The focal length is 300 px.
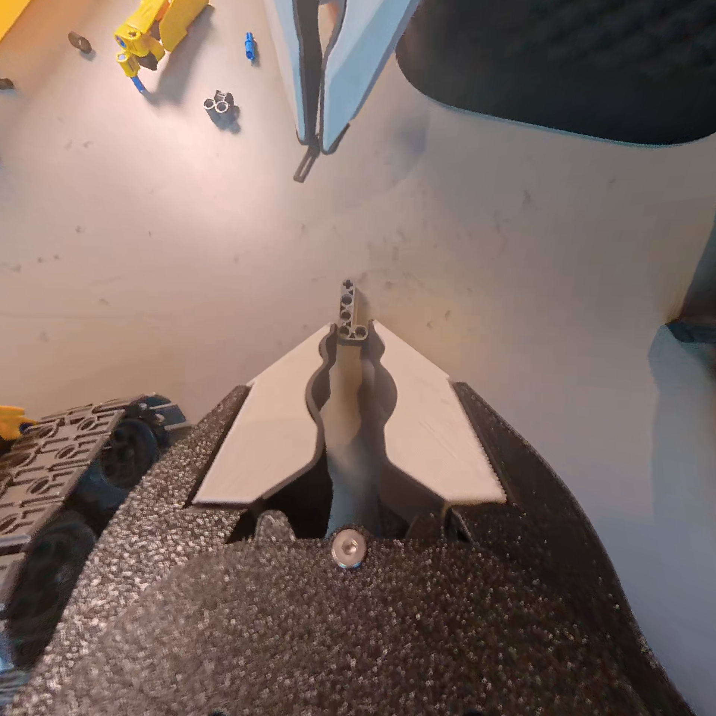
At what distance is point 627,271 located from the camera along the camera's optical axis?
0.149 metres

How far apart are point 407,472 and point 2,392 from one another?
0.224 meters

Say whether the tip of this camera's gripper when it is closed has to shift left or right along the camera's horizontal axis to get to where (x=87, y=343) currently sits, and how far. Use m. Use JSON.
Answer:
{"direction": "left", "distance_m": 0.147}

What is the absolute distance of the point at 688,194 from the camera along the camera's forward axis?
151mm

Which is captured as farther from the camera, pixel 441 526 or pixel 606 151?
pixel 606 151

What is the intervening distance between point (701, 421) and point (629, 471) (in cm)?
4.0

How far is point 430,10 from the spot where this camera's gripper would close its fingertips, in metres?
0.166

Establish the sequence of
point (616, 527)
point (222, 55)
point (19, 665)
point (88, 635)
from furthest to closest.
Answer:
point (222, 55) → point (616, 527) → point (19, 665) → point (88, 635)

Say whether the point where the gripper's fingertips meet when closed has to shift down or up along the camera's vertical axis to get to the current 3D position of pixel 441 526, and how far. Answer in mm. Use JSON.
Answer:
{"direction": "down", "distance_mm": 47}

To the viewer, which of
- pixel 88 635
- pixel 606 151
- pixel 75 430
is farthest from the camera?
pixel 606 151

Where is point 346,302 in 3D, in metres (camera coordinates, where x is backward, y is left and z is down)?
(-0.155, 0.006, -0.029)

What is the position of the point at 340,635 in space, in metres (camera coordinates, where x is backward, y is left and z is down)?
(-0.043, 0.002, 0.039)

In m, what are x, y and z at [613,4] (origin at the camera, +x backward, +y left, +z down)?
(-0.144, -0.122, -0.170)

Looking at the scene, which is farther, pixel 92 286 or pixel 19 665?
pixel 92 286

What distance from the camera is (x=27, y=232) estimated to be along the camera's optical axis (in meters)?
0.174

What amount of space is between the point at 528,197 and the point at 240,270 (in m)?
0.157

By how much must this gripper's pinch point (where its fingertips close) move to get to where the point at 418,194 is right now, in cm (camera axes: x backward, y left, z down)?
(-0.9, -3.2, -7.3)

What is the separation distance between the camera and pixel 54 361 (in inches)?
6.40

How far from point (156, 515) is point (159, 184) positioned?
18.8 cm

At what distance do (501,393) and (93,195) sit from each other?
0.251 meters

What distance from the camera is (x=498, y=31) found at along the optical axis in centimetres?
14.7

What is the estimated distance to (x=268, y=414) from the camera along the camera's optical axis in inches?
3.32

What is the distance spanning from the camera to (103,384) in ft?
0.522

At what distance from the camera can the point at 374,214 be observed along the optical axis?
162 millimetres

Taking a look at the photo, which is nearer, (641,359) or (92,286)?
(641,359)

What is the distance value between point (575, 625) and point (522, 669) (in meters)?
0.011

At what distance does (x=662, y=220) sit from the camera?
150mm
